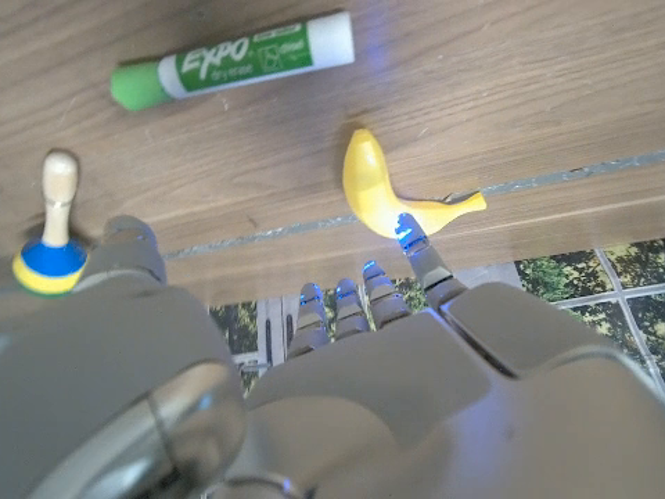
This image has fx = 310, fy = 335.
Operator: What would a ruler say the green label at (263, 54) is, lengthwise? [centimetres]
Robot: 6.4
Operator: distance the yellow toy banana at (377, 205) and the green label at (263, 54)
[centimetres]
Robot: 13.0
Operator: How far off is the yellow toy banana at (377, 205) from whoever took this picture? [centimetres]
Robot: 24.3
